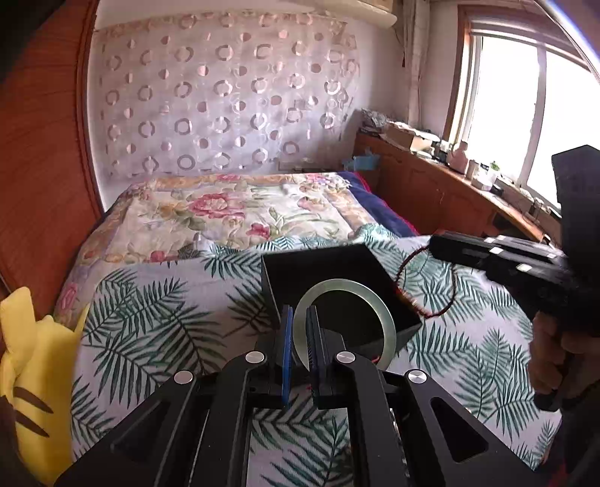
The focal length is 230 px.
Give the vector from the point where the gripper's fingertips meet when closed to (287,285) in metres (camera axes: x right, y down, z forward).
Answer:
(-0.013, 0.000, 0.131)

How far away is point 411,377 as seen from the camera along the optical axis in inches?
2.55

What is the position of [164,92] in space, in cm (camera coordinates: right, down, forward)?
(-106.0, -127.5, 124.0)

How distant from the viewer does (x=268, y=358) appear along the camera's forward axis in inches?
3.20

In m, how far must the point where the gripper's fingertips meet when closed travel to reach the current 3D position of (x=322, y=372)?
0.057

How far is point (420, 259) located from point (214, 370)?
35.0cm

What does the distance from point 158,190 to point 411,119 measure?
80.97 inches

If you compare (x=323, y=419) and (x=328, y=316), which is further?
(x=328, y=316)

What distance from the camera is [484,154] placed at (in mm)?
1250

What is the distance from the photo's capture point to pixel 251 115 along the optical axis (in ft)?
5.360

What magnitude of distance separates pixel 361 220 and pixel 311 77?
1.456 m

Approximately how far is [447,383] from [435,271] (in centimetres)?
20.0

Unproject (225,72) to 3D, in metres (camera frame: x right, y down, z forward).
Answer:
(-0.584, -1.431, 1.316)

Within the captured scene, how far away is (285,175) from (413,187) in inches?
36.69

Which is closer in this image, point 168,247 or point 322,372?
point 322,372

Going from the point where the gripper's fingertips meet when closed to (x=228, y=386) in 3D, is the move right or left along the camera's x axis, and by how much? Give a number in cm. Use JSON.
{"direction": "left", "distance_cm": 2.3}

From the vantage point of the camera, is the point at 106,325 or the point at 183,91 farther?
the point at 183,91

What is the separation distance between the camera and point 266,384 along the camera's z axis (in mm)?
70

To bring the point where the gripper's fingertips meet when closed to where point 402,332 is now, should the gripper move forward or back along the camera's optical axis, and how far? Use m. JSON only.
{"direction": "forward", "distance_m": 0.048}

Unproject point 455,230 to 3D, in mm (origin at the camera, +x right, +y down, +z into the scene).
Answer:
(988, -156, 1225)

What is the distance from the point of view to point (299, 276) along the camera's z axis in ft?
0.857

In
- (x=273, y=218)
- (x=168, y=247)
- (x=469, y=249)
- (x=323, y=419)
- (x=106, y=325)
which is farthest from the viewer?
(x=273, y=218)

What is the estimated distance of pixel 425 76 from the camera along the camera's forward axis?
1.396 meters

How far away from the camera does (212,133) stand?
1615 mm

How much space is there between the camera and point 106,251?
0.589 meters

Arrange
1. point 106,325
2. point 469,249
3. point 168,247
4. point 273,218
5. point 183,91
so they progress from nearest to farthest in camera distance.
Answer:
point 469,249
point 106,325
point 168,247
point 273,218
point 183,91

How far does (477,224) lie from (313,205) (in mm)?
983
